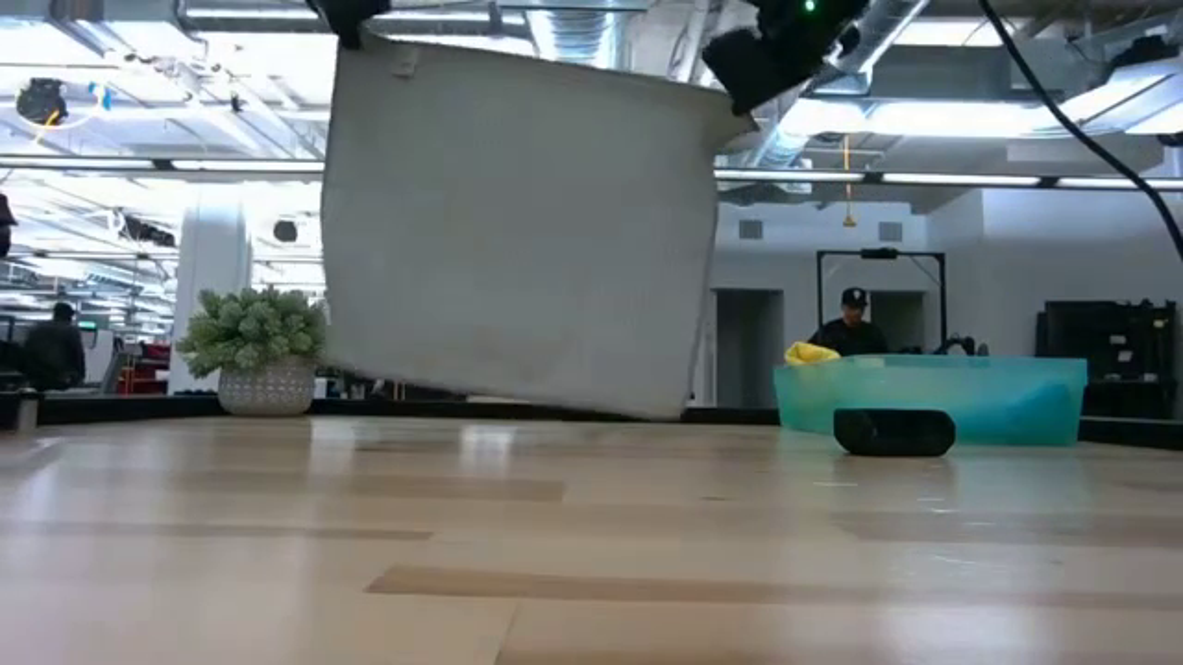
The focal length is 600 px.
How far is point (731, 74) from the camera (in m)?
0.488
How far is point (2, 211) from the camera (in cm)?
41.0
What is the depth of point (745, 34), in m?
0.495
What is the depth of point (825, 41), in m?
0.501
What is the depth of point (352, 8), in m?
0.488
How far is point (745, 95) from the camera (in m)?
0.488
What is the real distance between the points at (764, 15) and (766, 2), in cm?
1.0
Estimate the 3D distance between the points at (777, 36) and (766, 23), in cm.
1.4
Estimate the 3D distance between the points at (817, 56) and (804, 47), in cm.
1.6
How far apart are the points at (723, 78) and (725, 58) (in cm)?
1.6
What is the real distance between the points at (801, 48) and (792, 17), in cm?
2.6
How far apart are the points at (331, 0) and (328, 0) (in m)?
0.003
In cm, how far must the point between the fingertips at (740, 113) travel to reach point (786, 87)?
7.5
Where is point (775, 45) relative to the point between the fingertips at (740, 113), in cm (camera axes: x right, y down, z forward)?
0.6, -2.3, -9.6
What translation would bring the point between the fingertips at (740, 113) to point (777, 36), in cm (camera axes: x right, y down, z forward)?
0.8, -3.1, -9.7
